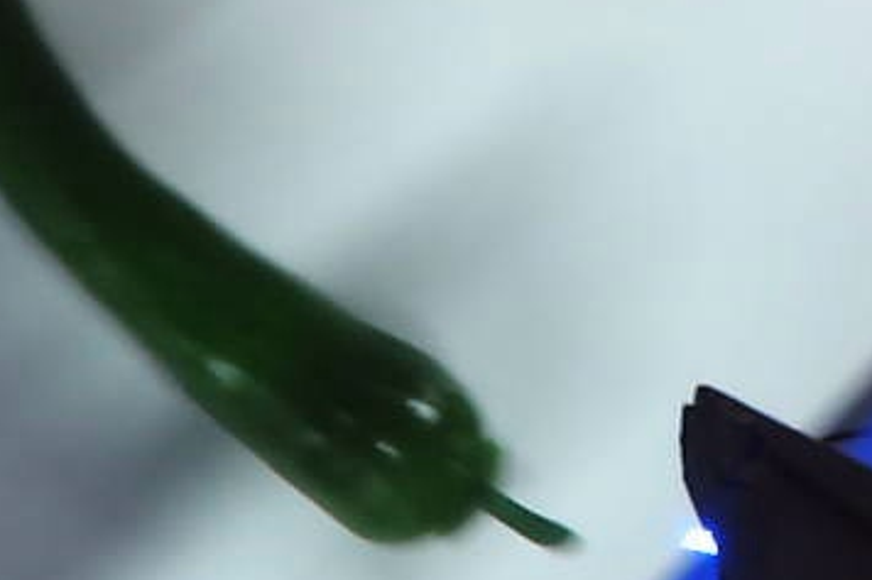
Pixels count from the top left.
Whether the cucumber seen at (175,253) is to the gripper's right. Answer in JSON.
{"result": false}
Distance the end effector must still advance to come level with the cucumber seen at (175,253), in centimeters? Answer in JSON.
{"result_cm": 6.0}
